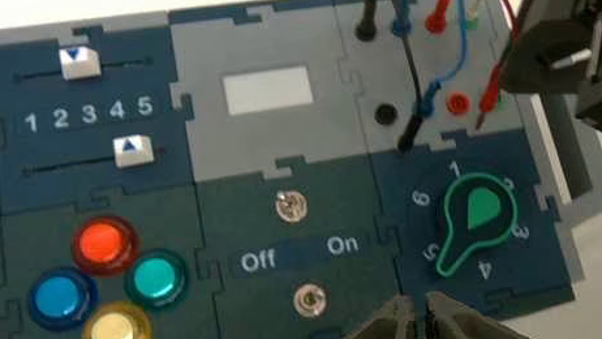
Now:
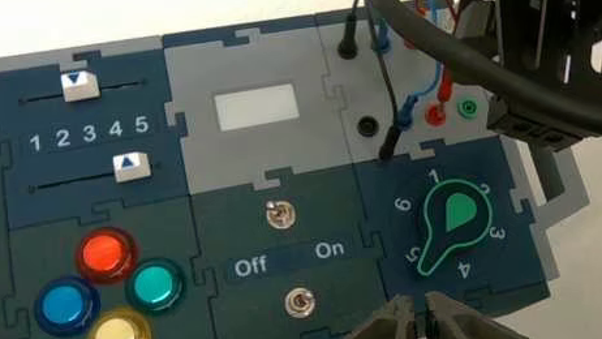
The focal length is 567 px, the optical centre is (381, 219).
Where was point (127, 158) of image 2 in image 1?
[128, 141]
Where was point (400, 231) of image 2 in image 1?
[418, 227]
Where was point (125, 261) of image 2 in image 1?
[125, 251]
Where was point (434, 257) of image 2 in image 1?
[454, 256]
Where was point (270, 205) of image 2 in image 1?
[280, 196]
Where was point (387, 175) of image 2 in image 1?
[406, 167]
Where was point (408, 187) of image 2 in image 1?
[427, 180]
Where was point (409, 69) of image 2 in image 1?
[431, 54]
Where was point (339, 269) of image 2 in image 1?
[352, 266]
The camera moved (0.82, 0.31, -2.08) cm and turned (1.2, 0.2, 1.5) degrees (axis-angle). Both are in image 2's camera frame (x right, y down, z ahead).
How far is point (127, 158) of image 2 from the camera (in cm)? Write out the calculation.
In image 1: (128, 141)
Lens distortion: small
Without the rotation = (128, 141) rotated by (-1.2, -0.2, -1.5) degrees = (124, 160)
Disparity in x = 124 − 127 = -3 px, too small to triangulate
Estimated depth ≈ 32.5 cm
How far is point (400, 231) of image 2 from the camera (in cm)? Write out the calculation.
In image 1: (418, 227)
Lens distortion: small
Without the rotation = (418, 227) rotated by (-1.2, -0.2, -1.5) degrees = (416, 238)
Disparity in x = 416 − 400 = 16 px
Pixels from centre = 416 − 381 = 35 px
Depth = (focal length × move right − pixels from centre × move ahead) / disparity = (567 × 0.82 − 35 × (-2.08)) / 16 = (464.94 − (-72.8)) / 16 = 537.74 / 16 = 33.6 cm
